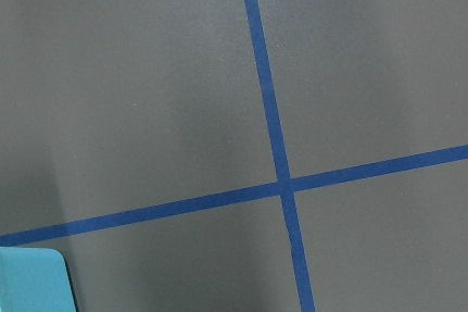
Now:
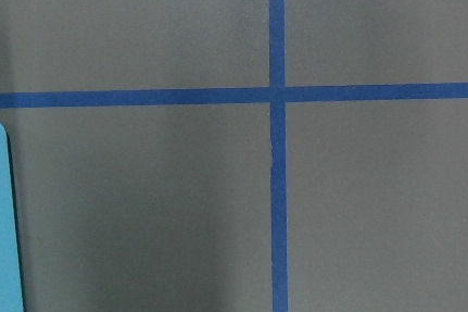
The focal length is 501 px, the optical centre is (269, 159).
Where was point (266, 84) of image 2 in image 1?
[274, 179]
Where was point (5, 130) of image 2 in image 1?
[63, 256]
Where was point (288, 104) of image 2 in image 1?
[296, 194]
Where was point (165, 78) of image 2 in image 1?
[188, 189]
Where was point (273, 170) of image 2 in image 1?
[293, 252]
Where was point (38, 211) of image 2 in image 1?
out of view
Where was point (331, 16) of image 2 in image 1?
[320, 112]
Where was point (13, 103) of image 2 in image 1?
[66, 232]
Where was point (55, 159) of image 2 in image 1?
[107, 273]
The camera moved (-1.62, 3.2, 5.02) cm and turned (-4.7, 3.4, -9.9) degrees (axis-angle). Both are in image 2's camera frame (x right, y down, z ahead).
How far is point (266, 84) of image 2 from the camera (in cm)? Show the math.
Same point in image 1: (274, 179)
Lens distortion: small
With the camera's turn undone = (274, 179) rotated by (4.7, -3.4, 9.9) degrees = (244, 136)
Parallax in y = 136 - 84 = 52 px
Pixels from centre = 136 - 159 = -23 px
Depth = (focal length · move down - pixels from centre · move ahead) / parallax = (501 · 3.2 - (-23) · 5.02) / 52 = (1603.2 - (-115.46)) / 52 = 1718.66 / 52 = 33.1 cm
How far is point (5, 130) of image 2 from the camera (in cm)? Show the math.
Same point in image 1: (63, 256)
Lens distortion: small
With the camera's turn undone = (63, 256) rotated by (4.7, -3.4, 9.9) degrees = (19, 176)
Parallax in y = 176 - 130 = 46 px
Pixels from centre = 176 - 159 = 17 px
Depth = (focal length · move down - pixels from centre · move ahead) / parallax = (501 · 3.2 - 17 · 5.02) / 46 = (1603.2 - 85.34) / 46 = 1517.86 / 46 = 33.0 cm
